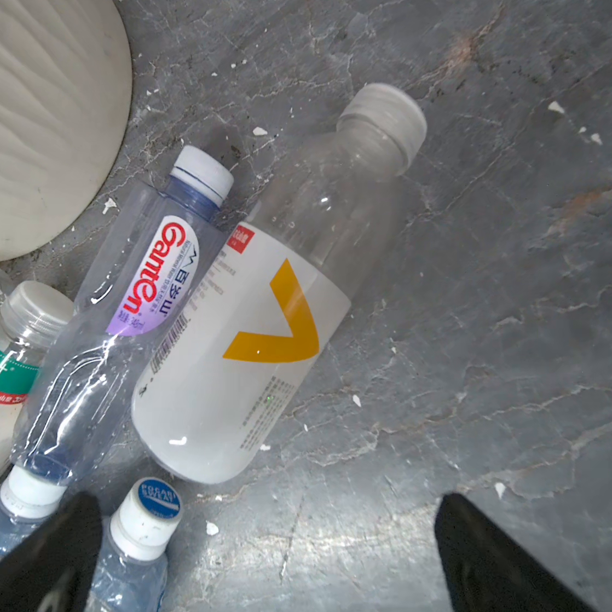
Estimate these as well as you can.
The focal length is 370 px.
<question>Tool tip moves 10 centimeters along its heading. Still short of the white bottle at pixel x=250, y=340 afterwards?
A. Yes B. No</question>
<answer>B</answer>
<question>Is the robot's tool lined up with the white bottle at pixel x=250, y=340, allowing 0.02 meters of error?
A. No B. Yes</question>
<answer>B</answer>
